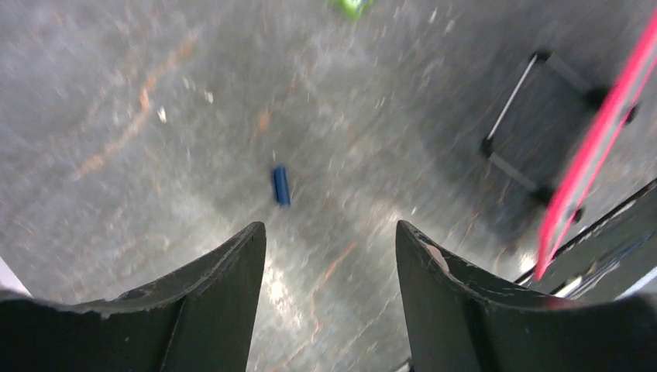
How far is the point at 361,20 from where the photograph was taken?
1.198 ft

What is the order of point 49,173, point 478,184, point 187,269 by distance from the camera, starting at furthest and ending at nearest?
point 478,184
point 49,173
point 187,269

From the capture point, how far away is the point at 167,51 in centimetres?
32.0

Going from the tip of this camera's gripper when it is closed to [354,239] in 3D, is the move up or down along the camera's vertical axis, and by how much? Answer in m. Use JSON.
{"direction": "down", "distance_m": 0.041}

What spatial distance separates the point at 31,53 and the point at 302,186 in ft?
0.885

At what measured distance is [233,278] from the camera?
100 millimetres

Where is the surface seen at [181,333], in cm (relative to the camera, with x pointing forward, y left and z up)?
(6.8, 3.1, -3.0)

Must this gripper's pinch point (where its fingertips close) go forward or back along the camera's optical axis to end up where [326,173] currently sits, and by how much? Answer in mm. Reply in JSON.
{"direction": "forward", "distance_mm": 218}

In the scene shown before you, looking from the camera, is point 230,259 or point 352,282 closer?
point 230,259

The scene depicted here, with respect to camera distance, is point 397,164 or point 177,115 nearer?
point 177,115

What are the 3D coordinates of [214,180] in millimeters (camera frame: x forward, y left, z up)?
(339, 121, 6)

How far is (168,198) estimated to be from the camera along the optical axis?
33.0cm

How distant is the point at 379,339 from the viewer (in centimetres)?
39.9

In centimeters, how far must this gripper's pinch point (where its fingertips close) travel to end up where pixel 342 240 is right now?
23.3

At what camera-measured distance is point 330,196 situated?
0.370 metres

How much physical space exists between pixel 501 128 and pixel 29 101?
498 millimetres

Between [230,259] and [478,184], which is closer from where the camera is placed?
[230,259]

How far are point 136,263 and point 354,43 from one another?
0.320 meters

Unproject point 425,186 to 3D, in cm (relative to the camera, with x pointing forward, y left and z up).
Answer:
(39.9, -11.0, 0.1)

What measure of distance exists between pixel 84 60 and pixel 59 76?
0.086 ft

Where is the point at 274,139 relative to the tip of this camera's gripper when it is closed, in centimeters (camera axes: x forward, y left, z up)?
(20.2, 5.9, 6.9)

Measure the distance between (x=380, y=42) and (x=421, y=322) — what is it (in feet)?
1.111

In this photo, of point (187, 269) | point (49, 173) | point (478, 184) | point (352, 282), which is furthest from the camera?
point (478, 184)

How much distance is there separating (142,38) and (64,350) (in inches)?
13.66

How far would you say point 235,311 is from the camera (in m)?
0.104

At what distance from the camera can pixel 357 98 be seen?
0.370 m

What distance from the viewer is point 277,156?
353 millimetres
